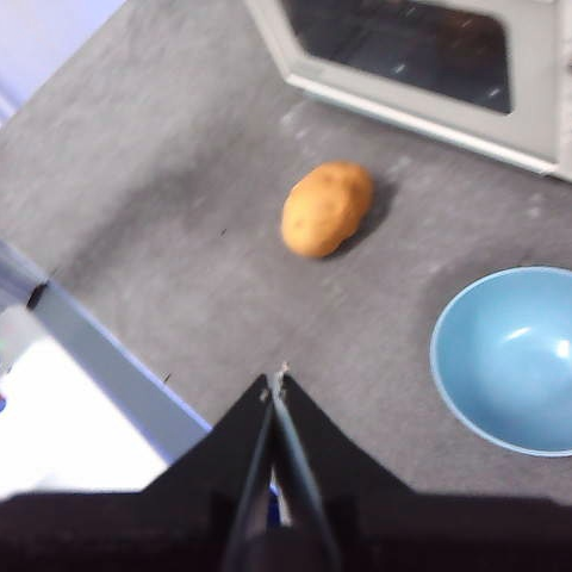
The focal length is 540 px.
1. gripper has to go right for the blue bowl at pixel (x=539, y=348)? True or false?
True.
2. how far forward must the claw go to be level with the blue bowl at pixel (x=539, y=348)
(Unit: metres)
Approx. 0.221 m.
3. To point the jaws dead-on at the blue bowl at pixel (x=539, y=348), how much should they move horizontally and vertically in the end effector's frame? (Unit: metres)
Right 0.187 m, down 0.107 m.
